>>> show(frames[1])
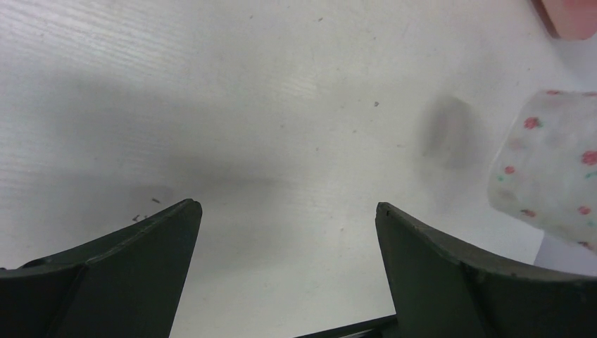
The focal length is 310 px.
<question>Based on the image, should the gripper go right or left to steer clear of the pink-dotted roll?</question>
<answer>left</answer>
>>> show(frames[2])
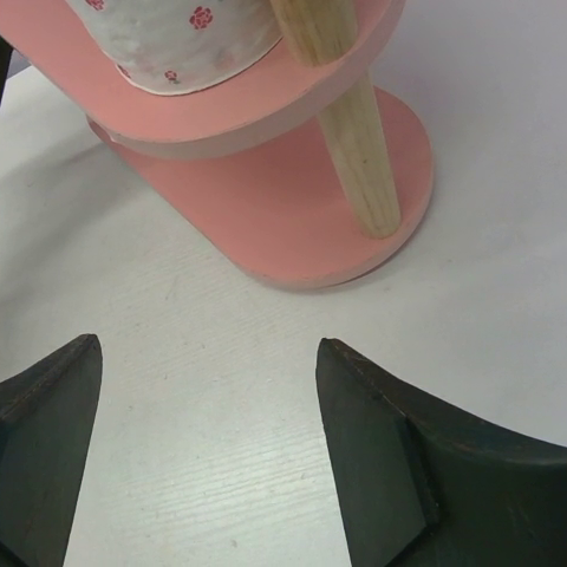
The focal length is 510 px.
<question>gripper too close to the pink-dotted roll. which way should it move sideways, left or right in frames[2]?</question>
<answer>right</answer>
